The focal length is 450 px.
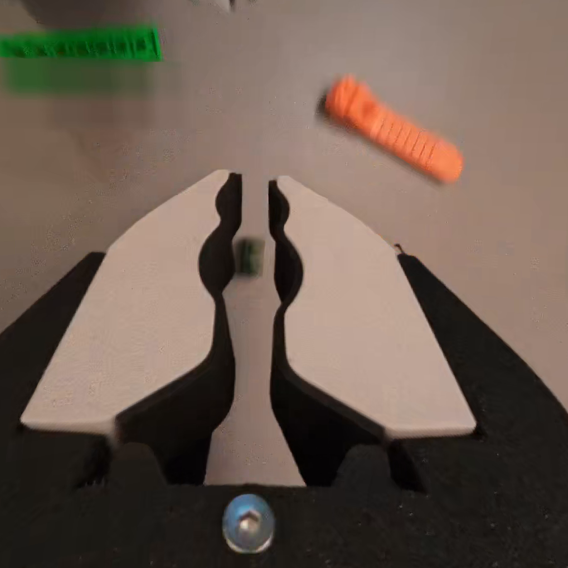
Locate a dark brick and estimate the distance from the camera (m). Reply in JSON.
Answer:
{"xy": [249, 256], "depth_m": 0.189}

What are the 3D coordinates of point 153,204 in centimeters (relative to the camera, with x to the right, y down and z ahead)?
(-5.5, -3.5, 18.1)

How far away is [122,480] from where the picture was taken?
60 millimetres

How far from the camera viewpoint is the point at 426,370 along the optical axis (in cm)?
7.6

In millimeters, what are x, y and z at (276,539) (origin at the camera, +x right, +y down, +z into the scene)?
(-1, 26, 54)

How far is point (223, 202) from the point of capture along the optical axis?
110 millimetres

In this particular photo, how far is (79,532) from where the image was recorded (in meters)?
0.052

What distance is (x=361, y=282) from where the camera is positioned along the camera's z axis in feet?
0.295

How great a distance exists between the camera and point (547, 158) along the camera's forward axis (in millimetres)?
233

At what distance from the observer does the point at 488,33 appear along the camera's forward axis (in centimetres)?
22.5

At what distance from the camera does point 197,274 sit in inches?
3.48

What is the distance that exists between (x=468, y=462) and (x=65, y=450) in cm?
5.3
